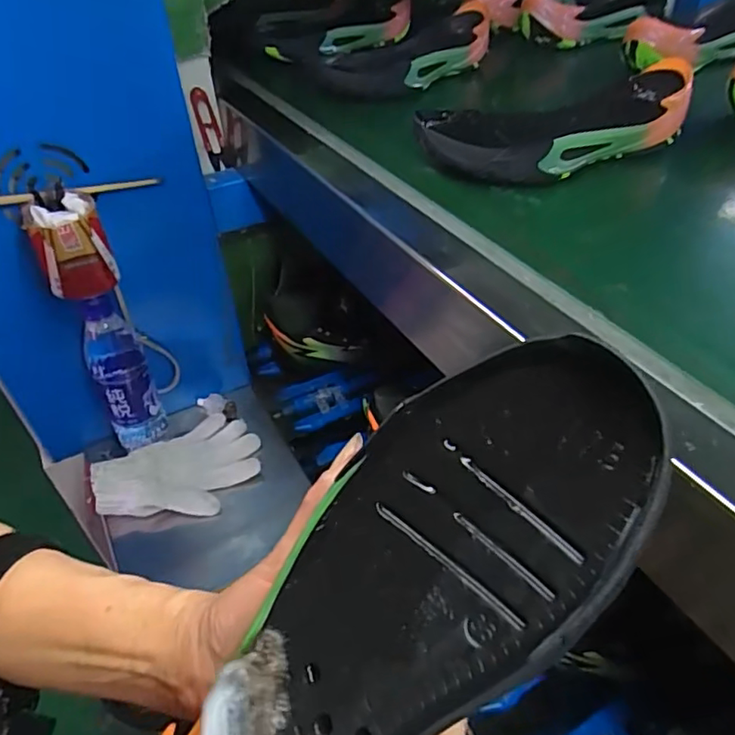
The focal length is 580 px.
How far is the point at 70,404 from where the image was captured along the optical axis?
0.727m

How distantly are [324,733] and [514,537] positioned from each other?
0.329 feet

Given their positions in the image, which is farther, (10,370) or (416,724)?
(10,370)

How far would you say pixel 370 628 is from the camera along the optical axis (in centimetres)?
21.8

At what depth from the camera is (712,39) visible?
2.080 feet

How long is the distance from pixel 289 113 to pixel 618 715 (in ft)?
2.208

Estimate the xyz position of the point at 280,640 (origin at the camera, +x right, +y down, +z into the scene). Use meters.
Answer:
(-0.034, 0.107, 0.227)

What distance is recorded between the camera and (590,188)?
0.478 meters

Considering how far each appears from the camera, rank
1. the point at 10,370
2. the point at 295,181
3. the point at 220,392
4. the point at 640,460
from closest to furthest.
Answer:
1. the point at 640,460
2. the point at 295,181
3. the point at 10,370
4. the point at 220,392

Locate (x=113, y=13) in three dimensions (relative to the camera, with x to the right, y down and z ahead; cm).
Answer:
(-27.2, -37.8, 62.2)

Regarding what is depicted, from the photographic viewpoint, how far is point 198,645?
246mm

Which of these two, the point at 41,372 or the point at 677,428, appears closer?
the point at 677,428

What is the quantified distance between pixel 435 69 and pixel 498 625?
0.603 m

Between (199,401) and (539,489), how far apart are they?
679 mm

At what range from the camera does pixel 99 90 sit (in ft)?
2.344

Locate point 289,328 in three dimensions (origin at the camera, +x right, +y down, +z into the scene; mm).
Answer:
(-115, -58, 861)

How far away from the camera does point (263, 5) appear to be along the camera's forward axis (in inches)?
30.83

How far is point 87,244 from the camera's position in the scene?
550 millimetres

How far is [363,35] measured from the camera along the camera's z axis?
73.9cm

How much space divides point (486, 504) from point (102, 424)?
2.193ft

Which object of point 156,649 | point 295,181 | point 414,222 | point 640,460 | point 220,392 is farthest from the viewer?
point 220,392

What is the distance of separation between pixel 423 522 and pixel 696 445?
0.133m

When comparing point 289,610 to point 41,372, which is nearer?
point 289,610
